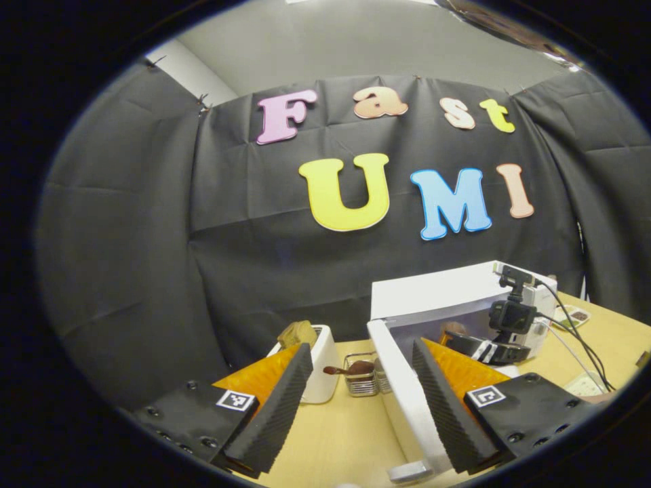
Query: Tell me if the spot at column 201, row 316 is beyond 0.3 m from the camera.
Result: yes
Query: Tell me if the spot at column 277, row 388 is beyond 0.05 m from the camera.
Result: yes
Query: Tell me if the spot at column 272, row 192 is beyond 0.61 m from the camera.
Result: yes
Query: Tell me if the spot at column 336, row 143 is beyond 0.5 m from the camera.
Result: yes
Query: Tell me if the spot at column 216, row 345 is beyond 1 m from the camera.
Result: no
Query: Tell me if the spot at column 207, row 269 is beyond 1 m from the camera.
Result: no
